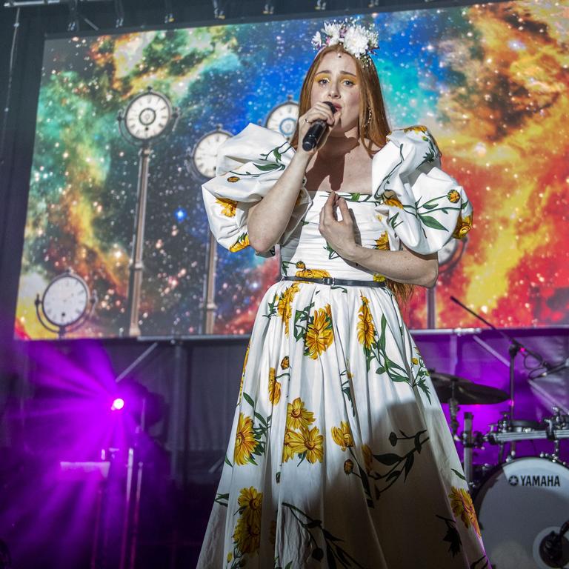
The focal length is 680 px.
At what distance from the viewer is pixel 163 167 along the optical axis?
427 centimetres

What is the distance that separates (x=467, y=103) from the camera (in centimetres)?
389

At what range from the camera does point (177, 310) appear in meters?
4.06

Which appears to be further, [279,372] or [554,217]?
[554,217]

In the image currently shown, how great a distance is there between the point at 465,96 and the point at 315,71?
8.53 feet

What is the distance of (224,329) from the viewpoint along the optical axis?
13.1ft

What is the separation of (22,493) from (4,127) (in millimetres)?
2456

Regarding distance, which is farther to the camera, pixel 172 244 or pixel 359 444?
pixel 172 244

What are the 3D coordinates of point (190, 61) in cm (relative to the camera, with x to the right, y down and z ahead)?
(-60, -141, 434)

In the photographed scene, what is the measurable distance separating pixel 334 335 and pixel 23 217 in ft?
12.8

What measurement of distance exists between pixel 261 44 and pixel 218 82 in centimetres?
35

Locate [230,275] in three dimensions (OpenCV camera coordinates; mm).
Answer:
(-321, -50, 4031)

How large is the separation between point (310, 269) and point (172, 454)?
10.3 feet

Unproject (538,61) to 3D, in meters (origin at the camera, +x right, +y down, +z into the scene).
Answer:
(1.43, -1.25, 3.83)

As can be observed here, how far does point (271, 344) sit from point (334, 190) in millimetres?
390

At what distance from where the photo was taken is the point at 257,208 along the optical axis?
1.35 m

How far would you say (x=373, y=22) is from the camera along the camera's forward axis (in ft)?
13.4

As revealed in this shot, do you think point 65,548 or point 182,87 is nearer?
point 65,548

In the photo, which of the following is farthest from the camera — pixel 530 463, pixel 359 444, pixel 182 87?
pixel 182 87

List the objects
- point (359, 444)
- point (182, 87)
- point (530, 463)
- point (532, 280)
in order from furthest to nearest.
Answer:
point (182, 87) > point (532, 280) > point (530, 463) > point (359, 444)

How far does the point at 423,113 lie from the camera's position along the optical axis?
12.9 feet

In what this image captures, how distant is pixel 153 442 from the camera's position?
13.9 feet

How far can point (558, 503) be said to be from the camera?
3.02 metres
